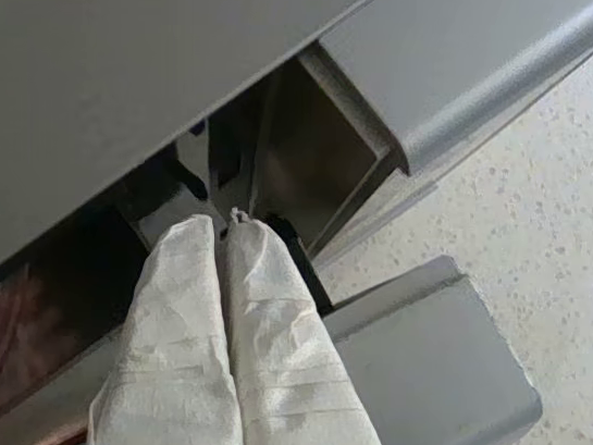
I need to know which of the spot at pixel [571, 433] and the spot at pixel [11, 221] is farther from the camera.

the spot at pixel [571, 433]

How far back from the lens is the spot at pixel [457, 186] (cm)?

approximately 42.0 cm

Find the distance between the spot at pixel [584, 220] and the camera. Measure in cm.

approximately 42.2 cm

